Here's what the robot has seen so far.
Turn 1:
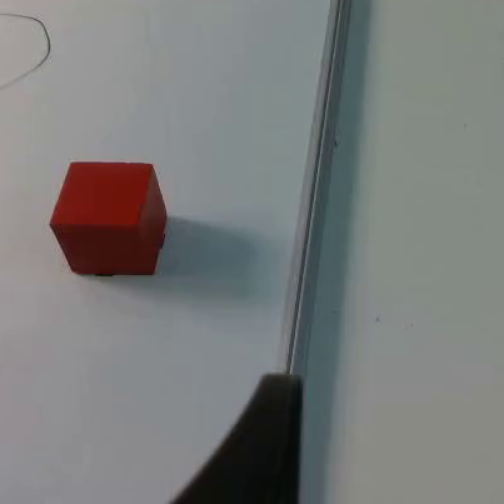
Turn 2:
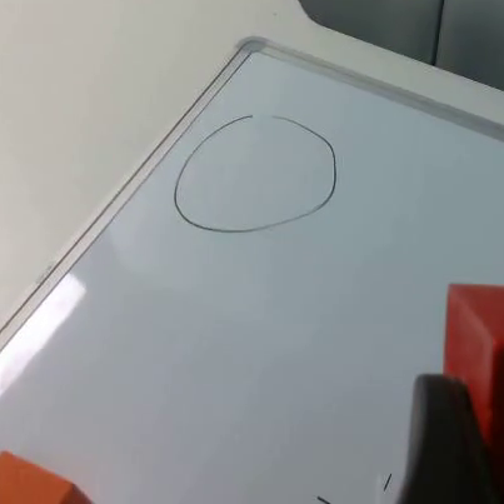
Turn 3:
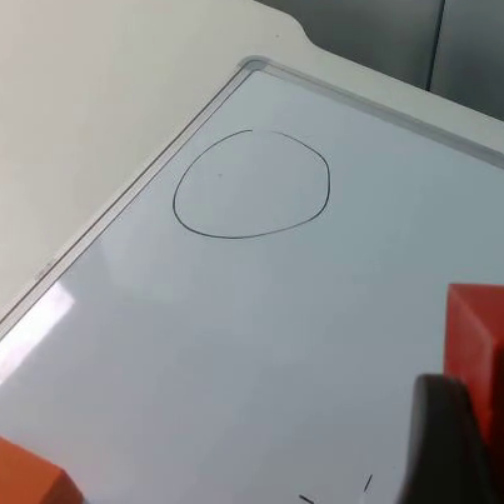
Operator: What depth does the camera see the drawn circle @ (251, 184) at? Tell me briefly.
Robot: The camera is separated from the drawn circle @ (251, 184) by 652 mm.
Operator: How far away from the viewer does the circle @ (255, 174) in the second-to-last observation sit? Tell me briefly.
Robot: The camera sees the circle @ (255, 174) in the second-to-last observation at a depth of 628 mm.
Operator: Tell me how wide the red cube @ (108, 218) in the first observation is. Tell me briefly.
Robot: The breadth of the red cube @ (108, 218) in the first observation is about 72 mm.
